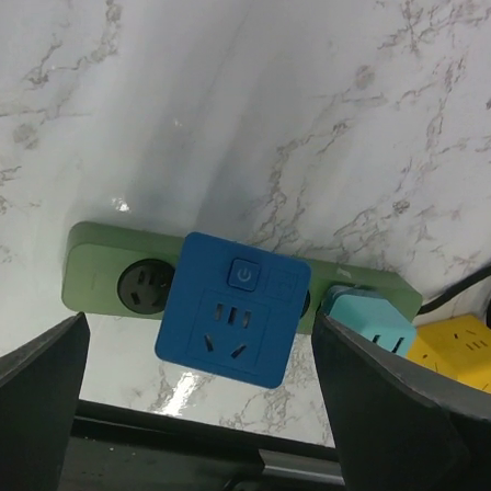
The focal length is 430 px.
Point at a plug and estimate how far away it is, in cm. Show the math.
Pixel: (361, 309)
Endpoints: (328, 290), (413, 340)
Apparent size = sqrt((413 - 328)**2 + (340 - 290)**2) = 99 px
Physical size ~ 5.7 cm
Distance from the camera = focal length * physical size / apparent size = 430 * 5.7 / 99 = 24.8 cm
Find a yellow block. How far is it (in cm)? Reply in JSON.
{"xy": [458, 347], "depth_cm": 33.5}
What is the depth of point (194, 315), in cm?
18.8
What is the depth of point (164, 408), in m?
0.341
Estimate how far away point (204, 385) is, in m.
0.339
